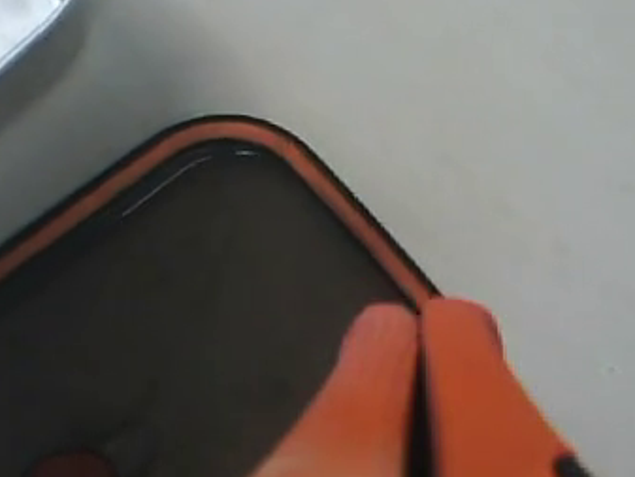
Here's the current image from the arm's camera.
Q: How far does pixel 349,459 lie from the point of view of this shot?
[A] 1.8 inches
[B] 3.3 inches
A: B
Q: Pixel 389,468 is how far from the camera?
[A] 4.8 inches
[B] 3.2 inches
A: B
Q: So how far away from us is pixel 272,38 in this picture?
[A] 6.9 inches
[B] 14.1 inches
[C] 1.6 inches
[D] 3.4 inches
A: B
